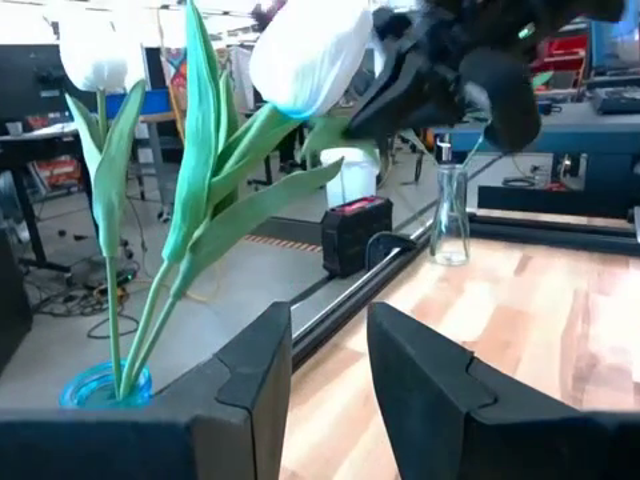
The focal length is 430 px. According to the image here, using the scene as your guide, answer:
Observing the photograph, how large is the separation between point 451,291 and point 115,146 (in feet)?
1.518

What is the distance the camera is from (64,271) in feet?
8.998

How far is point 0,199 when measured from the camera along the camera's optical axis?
2.726 m

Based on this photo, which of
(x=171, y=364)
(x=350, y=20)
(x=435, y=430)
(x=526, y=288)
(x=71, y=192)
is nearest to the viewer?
(x=435, y=430)

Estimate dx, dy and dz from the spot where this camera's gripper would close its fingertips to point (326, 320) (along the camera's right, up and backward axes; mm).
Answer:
(3, -72, -387)

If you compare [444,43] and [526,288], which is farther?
[526,288]

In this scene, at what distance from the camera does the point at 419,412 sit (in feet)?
0.246

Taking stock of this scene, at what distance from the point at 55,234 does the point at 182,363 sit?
90.53 inches

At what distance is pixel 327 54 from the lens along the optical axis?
0.134 m

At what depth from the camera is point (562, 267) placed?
622 mm

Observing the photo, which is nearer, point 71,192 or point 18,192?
point 18,192

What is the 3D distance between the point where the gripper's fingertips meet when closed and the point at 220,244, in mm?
103

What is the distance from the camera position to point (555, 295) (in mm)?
549

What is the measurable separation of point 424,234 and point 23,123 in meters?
2.892

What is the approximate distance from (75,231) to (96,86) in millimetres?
3736

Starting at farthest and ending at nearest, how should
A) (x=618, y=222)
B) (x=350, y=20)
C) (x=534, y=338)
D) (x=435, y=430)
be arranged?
(x=618, y=222), (x=534, y=338), (x=350, y=20), (x=435, y=430)

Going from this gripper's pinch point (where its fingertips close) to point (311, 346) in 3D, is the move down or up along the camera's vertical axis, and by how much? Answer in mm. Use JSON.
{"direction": "down", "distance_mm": 93}

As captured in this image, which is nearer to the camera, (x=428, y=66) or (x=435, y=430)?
(x=435, y=430)

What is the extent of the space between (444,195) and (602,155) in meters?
0.513

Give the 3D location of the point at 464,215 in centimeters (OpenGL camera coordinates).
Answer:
(21.2, 3.6, -65.3)

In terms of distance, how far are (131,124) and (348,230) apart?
2309 mm

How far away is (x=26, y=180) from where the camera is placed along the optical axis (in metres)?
2.779

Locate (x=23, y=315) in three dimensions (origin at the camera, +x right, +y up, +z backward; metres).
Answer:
(-1.558, -0.395, -2.147)

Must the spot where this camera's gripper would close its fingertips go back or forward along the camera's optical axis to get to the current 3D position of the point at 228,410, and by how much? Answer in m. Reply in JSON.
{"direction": "back", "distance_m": 0.054}

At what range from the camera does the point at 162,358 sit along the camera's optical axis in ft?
6.304

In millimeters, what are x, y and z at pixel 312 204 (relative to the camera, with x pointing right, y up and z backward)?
(-81, 342, -4214)

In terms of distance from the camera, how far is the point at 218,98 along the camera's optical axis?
18.4 cm
